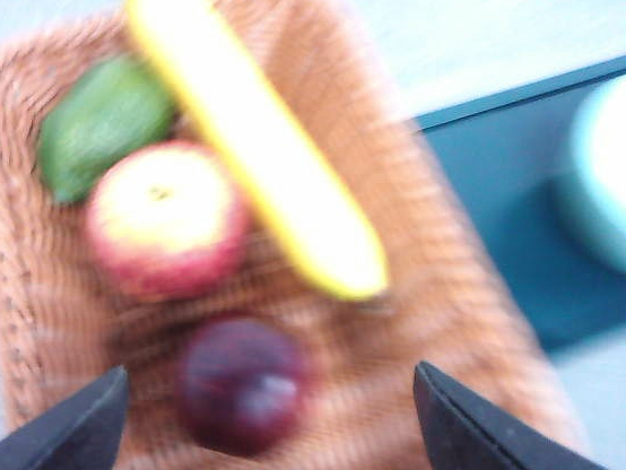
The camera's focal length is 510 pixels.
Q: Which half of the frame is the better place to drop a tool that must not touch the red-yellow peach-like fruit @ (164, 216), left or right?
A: right
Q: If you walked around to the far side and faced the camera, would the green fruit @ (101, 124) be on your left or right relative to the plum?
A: right
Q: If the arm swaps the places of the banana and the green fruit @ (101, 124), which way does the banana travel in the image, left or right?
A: left
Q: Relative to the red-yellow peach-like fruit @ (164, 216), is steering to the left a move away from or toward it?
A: toward
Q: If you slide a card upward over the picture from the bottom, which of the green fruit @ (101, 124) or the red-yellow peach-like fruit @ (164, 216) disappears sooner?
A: the red-yellow peach-like fruit
